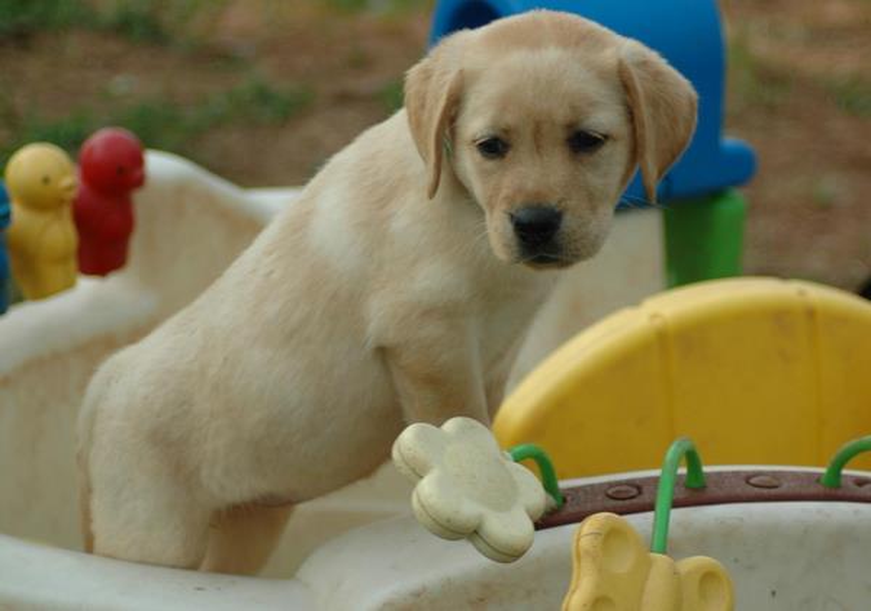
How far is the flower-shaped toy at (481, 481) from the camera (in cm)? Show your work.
Edges: (404, 429), (529, 549)
Real size ≈ 8.3 cm
Size in pixels = √((529 − 404)² + (549 − 429)²) = 173 px
Focal length ≈ 6940 px
Distance = focal length × real size ÷ size in pixels = 6940 × 8.3 ÷ 173 = 333.0 cm
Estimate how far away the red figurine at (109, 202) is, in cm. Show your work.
Edges: (116, 127), (100, 276)
Real size ≈ 8.4 cm
Size in pixels = √((116 − 100)² + (276 − 127)²) = 150 px
Distance = focal length × real size ÷ size in pixels = 6940 × 8.4 ÷ 150 = 388.6 cm
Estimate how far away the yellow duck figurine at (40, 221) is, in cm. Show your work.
Edges: (41, 142), (40, 299)
Real size ≈ 8.7 cm
Size in pixels = √((41 − 40)² + (299 − 142)²) = 157 px
Distance = focal length × real size ÷ size in pixels = 6940 × 8.7 ÷ 157 = 384.6 cm
